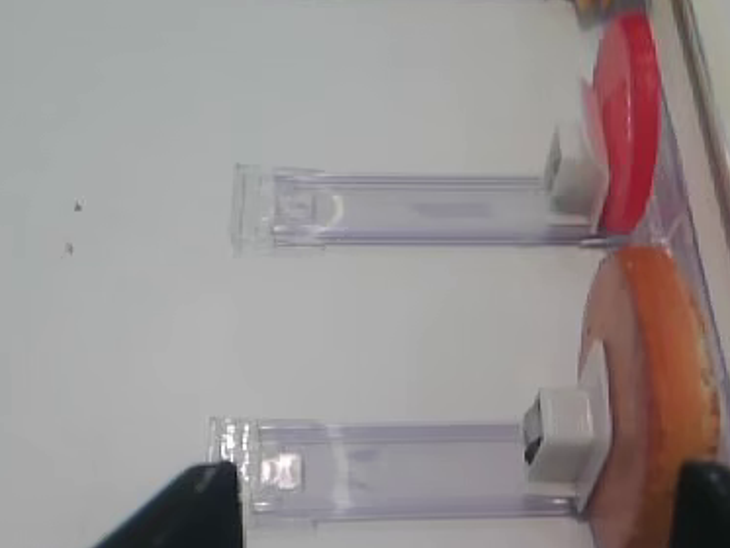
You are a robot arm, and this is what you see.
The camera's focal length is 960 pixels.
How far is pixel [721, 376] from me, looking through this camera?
35.2cm
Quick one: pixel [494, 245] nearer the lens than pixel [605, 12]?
yes
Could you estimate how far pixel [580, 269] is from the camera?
37.8cm
